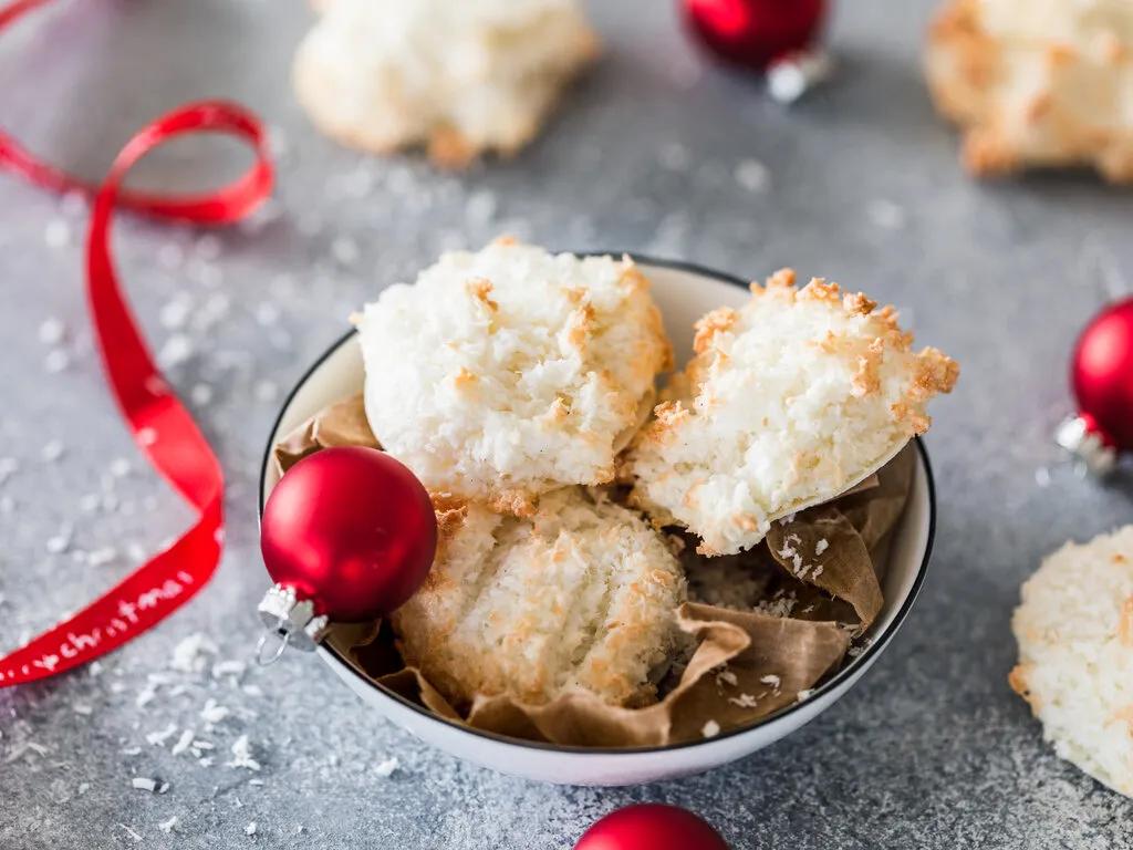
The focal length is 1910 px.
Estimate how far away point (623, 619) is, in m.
0.335
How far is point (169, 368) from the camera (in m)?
0.437
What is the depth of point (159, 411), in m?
0.423
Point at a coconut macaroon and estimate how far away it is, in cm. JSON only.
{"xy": [781, 411], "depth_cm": 33.8}
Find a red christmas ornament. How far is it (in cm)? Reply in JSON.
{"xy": [342, 541], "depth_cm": 32.5}
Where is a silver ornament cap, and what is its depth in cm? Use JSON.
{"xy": [289, 622], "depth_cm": 32.5}
